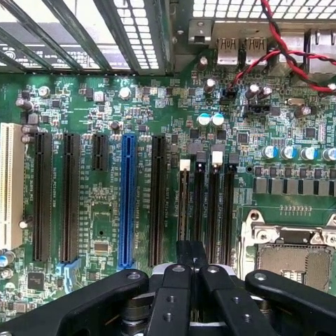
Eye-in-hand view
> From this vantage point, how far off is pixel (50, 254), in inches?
8 inches
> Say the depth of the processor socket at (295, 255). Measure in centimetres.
19 centimetres
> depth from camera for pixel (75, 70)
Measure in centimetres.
19 centimetres
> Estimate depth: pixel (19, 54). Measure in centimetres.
17 centimetres
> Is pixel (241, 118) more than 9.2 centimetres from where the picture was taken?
yes
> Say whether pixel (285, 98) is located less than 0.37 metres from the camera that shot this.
yes
